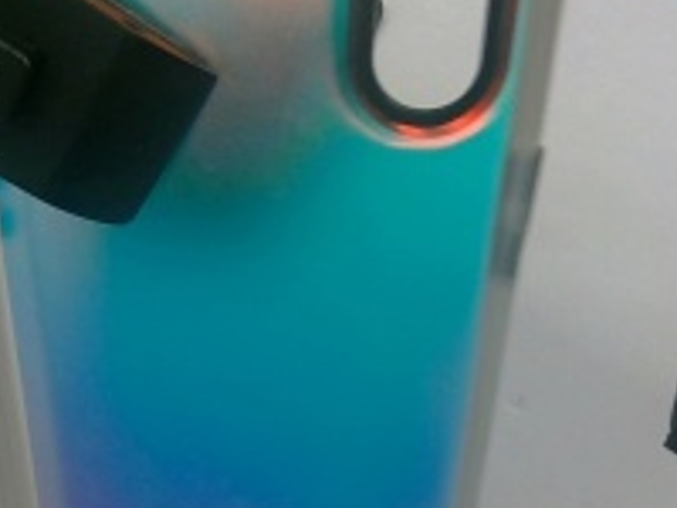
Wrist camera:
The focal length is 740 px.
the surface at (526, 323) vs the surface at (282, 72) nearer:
the surface at (282, 72)
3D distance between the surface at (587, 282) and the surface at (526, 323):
1 in
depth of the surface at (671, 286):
10 in
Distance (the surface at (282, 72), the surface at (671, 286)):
8 in
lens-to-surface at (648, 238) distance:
11 in
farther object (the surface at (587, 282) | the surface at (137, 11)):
the surface at (587, 282)
